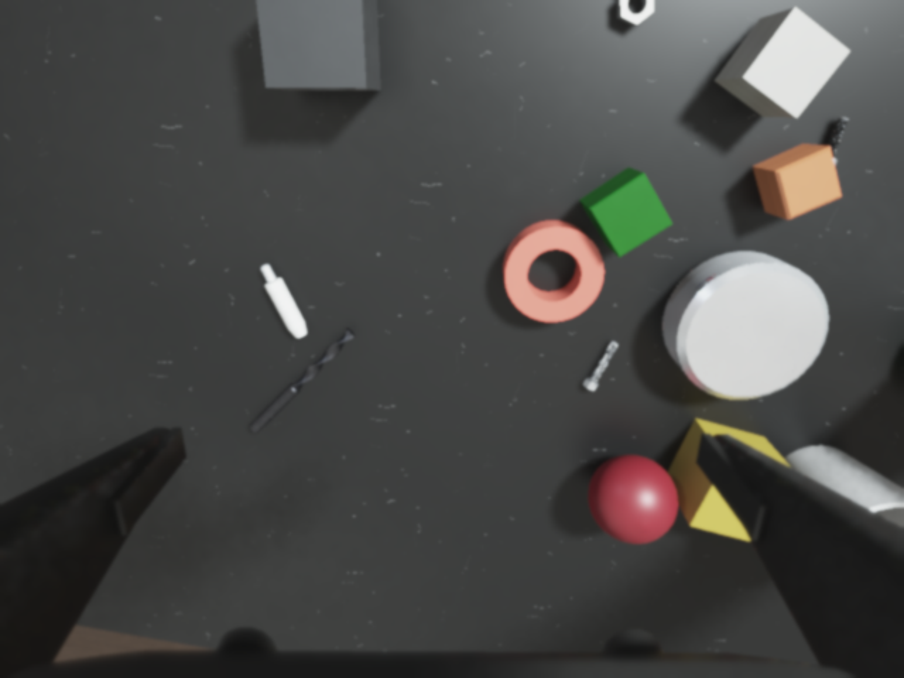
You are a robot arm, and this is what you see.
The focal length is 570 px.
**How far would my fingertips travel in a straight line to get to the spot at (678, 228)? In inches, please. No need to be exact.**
Around 11 inches to the spot at (678, 228).

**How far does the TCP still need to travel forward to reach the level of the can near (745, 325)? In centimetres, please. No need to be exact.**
Around 20 centimetres forward.

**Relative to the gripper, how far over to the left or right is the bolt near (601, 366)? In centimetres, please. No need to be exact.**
Approximately 10 centimetres right.

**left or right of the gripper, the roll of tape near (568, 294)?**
Right!

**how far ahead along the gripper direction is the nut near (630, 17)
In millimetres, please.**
230 millimetres.

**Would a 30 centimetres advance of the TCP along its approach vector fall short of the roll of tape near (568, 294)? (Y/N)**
N

